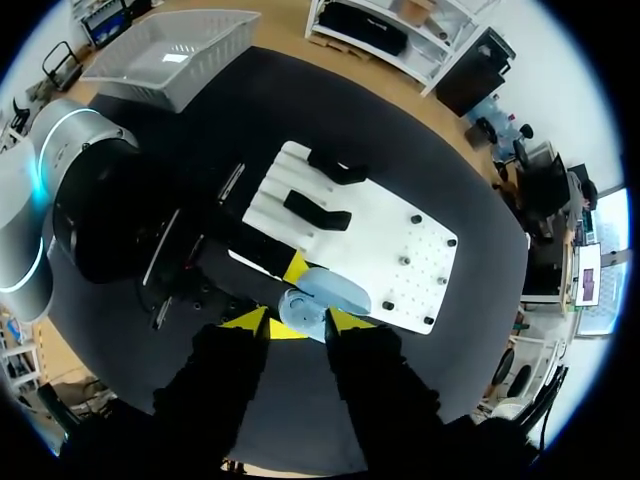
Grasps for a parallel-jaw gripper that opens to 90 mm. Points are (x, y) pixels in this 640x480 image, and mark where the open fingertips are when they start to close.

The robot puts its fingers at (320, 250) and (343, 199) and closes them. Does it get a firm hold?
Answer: Yes

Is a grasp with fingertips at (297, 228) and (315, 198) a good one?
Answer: Yes

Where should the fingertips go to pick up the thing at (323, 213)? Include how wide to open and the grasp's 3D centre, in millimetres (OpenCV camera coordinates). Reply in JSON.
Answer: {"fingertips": [[305, 232], [320, 199]], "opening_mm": 42, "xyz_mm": [7, -20, 232]}

